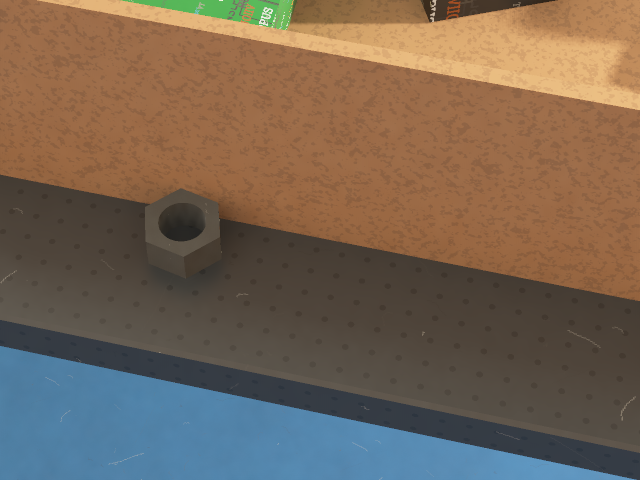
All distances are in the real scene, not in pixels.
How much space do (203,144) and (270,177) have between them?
3.2 cm

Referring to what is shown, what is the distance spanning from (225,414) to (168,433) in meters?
0.060

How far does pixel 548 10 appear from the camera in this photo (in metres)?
0.707

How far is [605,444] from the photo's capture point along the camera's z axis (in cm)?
57.1

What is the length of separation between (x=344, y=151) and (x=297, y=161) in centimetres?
2.3

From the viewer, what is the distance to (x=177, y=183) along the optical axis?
0.618 metres

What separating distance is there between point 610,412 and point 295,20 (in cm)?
25.4

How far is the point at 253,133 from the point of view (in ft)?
1.895

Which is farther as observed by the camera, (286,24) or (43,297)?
(286,24)

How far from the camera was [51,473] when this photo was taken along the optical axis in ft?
4.514

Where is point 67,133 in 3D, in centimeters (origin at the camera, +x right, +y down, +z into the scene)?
(-10.9, -4.6, 60.7)

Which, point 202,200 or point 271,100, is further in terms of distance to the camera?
point 202,200

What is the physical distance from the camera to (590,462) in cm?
58.5

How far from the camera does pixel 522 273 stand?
2.012ft

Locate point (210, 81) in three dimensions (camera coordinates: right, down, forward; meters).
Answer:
(-0.043, -0.063, 0.557)

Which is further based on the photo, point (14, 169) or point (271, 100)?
point (14, 169)

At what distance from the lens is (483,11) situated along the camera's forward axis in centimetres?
70.3
